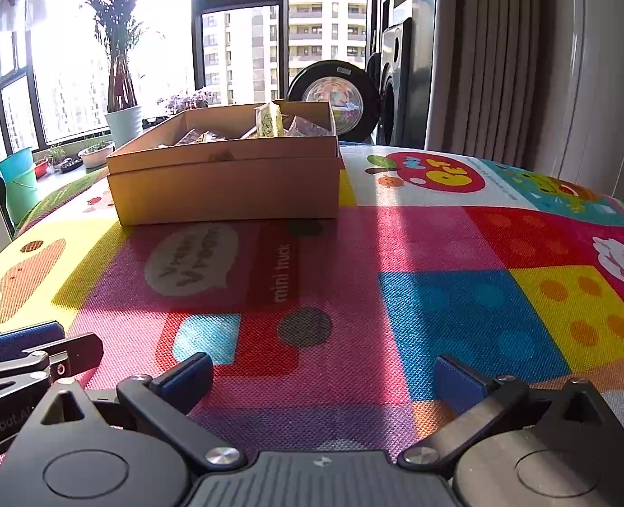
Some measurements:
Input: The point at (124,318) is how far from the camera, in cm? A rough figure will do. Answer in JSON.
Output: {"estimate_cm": 18}
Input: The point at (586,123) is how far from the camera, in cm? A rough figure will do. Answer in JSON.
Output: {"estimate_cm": 50}
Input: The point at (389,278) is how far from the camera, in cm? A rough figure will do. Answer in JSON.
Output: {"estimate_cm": 21}
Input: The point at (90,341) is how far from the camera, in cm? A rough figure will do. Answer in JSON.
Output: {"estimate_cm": 12}
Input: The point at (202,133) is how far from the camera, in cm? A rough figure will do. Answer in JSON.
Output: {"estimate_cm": 41}
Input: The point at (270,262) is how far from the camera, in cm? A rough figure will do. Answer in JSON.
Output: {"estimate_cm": 22}
